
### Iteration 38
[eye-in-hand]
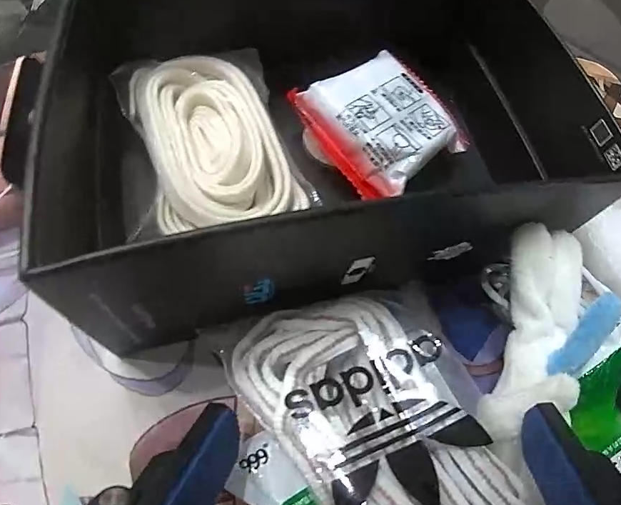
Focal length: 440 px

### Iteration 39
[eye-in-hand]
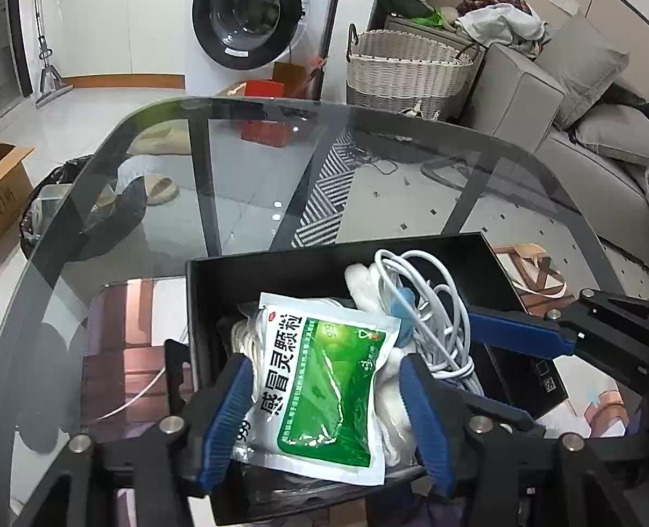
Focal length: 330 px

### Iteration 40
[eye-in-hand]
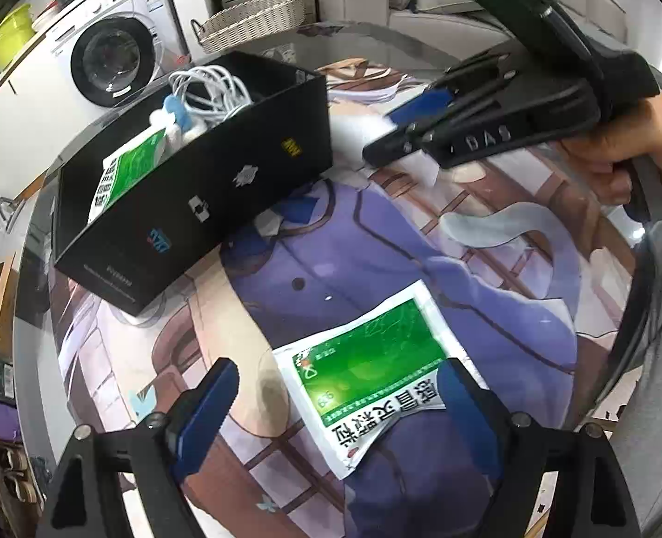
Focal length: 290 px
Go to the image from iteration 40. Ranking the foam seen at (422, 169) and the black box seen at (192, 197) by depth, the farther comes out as the foam.
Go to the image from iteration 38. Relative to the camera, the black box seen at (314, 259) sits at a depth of 102 mm.
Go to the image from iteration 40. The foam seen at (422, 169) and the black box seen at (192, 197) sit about 144 mm from each other.
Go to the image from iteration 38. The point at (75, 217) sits 101 mm from the camera.
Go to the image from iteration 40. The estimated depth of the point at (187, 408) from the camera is 74 mm.
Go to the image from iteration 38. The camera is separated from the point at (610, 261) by 158 mm.
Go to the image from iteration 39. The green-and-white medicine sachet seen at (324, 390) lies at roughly 128 mm from the camera.
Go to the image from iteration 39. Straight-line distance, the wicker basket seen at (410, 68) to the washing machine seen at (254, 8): 648 mm.
